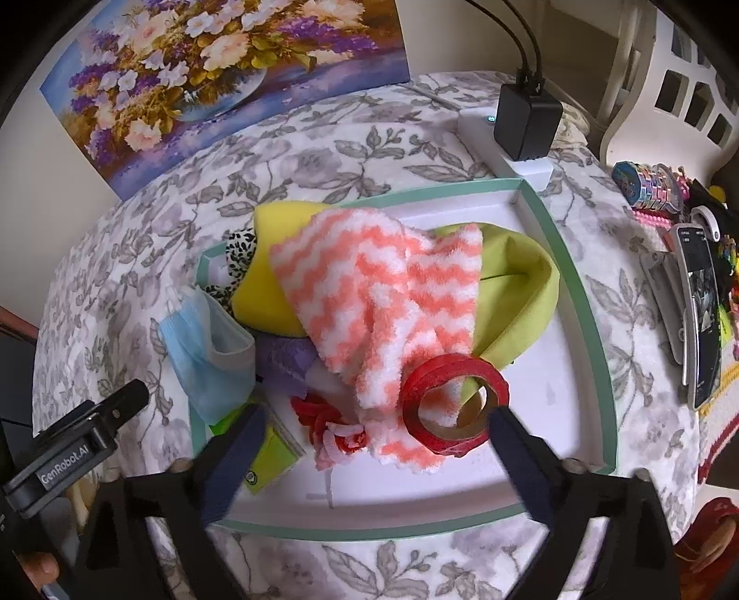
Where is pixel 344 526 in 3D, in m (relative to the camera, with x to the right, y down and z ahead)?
(-0.021, 0.141, 0.162)

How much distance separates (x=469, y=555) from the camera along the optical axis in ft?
0.46

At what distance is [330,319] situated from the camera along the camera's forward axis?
135mm

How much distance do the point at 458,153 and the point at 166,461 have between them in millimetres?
428

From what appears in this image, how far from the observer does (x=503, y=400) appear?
5.30 inches

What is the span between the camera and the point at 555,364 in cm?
17.1

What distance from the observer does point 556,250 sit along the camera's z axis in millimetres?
177

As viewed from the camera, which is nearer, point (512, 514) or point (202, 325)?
point (512, 514)

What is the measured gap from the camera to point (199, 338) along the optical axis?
0.16 metres

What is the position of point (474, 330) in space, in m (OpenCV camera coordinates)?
(0.055, 0.003, 0.151)

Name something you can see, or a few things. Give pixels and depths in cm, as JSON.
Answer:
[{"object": "zigzag cloth", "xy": [383, 300], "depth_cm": 13.4}, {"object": "red tape roll", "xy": [455, 406], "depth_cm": 14.5}]

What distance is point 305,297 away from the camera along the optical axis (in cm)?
13.7

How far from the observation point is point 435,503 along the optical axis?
0.520ft

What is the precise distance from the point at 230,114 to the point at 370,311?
0.43 metres

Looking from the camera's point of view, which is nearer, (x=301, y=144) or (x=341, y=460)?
(x=341, y=460)

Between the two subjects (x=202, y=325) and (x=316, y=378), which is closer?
(x=202, y=325)

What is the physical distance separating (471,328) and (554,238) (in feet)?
0.36

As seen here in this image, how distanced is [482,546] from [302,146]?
0.43 metres
